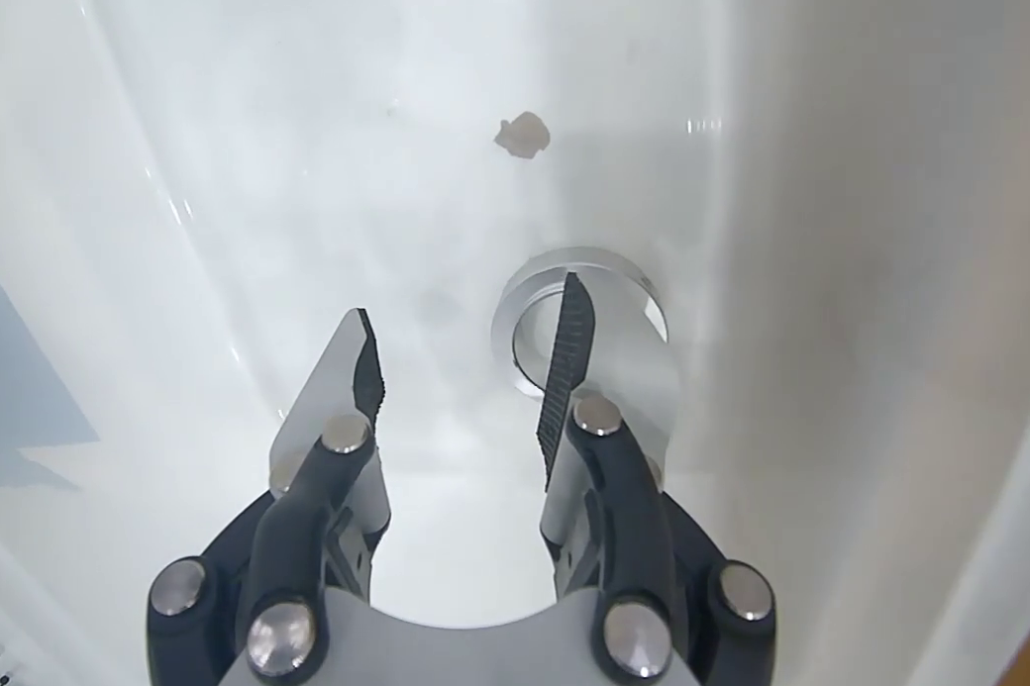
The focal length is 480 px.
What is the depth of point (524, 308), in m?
0.151
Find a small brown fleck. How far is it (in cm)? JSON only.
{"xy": [521, 137], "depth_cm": 13.1}
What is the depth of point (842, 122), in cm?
11.1
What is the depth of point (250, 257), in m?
0.167
